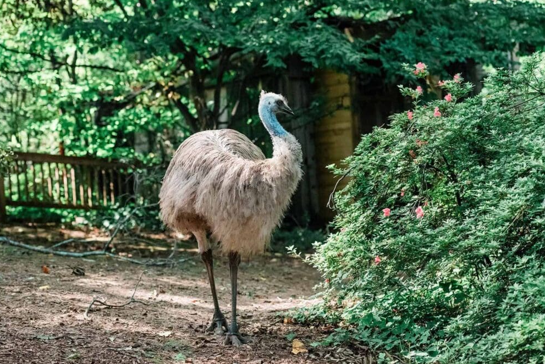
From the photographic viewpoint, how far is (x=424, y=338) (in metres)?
4.31

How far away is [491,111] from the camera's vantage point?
15.5 ft

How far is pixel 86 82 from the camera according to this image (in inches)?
389

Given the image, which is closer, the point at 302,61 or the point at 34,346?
the point at 34,346

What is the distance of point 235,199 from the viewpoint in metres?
4.65

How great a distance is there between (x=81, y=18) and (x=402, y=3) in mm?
4335

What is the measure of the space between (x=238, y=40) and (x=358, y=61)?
1619mm

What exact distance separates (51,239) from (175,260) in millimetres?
2086

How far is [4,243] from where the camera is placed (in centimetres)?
824

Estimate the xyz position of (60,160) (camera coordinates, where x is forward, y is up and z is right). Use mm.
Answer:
(10225, 344, -3363)

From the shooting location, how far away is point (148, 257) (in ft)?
28.8

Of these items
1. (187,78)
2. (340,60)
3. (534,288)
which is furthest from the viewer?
(187,78)

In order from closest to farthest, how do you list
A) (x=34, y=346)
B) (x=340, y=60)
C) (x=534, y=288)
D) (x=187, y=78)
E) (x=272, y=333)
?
1. (x=534, y=288)
2. (x=34, y=346)
3. (x=272, y=333)
4. (x=340, y=60)
5. (x=187, y=78)

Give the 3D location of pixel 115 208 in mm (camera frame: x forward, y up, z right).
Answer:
(10508, -435, -2563)

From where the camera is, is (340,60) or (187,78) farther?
(187,78)

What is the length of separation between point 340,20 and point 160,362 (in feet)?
22.2

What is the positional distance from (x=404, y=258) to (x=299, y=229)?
18.0 feet

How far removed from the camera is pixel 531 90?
4.77m

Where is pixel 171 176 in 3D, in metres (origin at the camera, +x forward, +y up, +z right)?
(5.46, 0.05, -0.86)

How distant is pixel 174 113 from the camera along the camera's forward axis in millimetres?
10799

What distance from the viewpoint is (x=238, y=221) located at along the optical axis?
4676mm

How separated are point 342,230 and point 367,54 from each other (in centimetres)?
416

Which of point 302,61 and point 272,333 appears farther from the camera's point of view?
point 302,61
